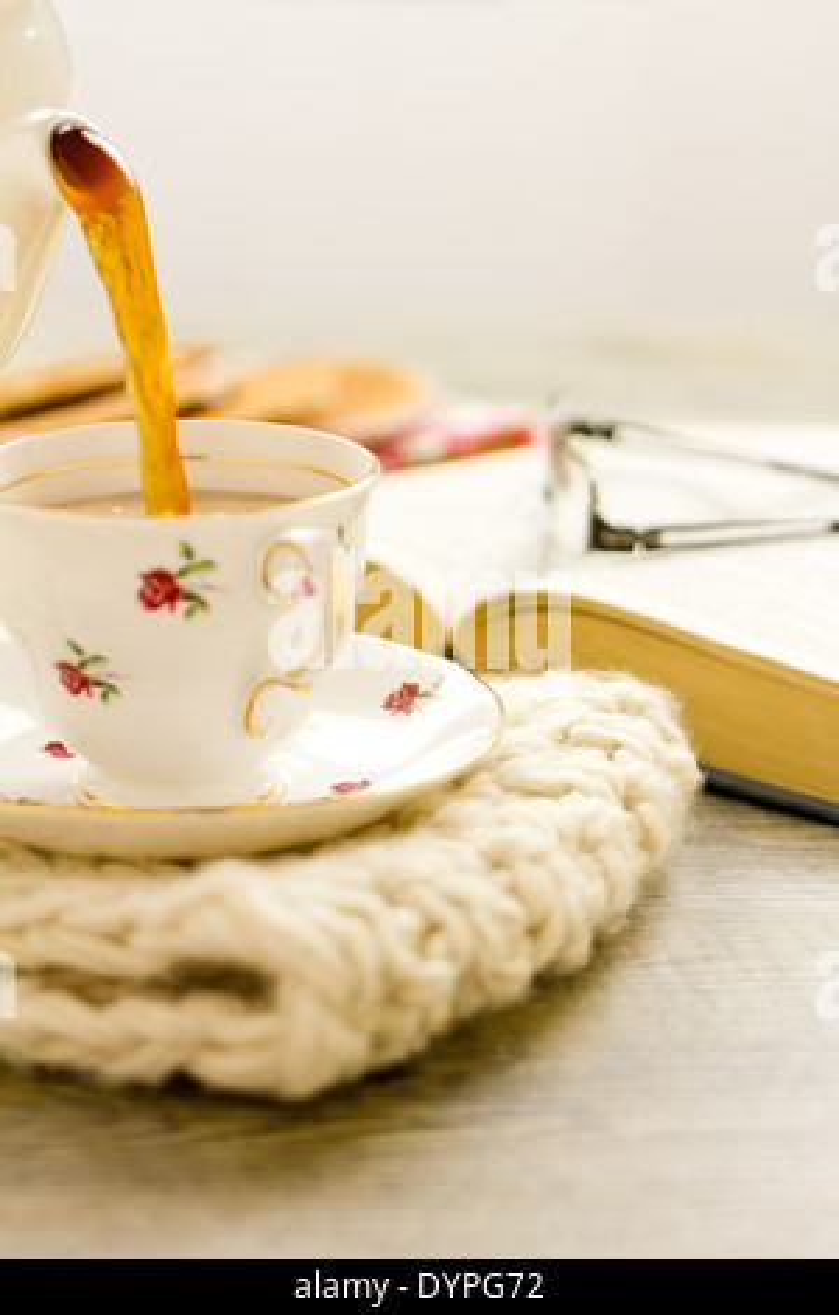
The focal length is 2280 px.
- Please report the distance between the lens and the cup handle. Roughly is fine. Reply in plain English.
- Depth: 50 centimetres.
